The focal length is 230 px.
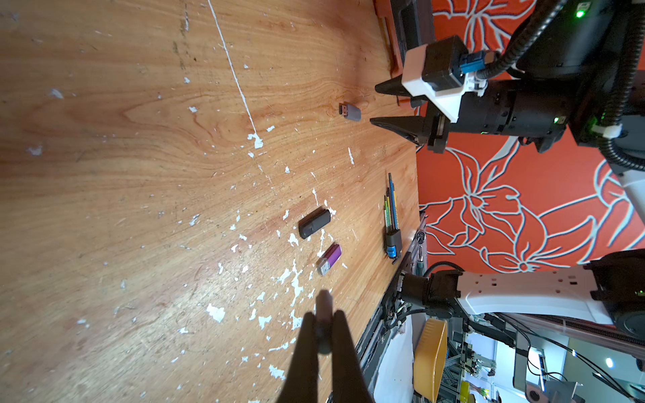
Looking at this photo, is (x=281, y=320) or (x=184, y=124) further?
(x=281, y=320)

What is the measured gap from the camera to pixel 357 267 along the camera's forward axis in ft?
1.266

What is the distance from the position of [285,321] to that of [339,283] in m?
0.113

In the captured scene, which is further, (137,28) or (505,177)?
(505,177)

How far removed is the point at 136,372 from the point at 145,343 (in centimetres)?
1.6

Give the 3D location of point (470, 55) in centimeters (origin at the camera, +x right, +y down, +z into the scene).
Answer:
(13.2, -12.0, 20.8)

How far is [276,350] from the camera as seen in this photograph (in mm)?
238

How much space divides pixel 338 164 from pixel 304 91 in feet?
0.342

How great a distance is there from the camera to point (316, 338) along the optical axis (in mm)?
80

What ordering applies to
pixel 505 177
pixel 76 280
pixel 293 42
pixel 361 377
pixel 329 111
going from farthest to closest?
pixel 505 177, pixel 329 111, pixel 293 42, pixel 76 280, pixel 361 377

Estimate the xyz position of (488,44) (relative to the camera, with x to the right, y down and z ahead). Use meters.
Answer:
(0.407, -0.354, 0.566)

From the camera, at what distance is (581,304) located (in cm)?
35.1

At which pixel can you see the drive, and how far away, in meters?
(349, 111), 0.328 meters

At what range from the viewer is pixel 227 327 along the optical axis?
0.191 m

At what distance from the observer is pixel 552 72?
0.735ft

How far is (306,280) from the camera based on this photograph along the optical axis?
274mm

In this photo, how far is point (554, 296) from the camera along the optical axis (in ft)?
1.236

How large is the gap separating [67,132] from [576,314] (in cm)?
62.1
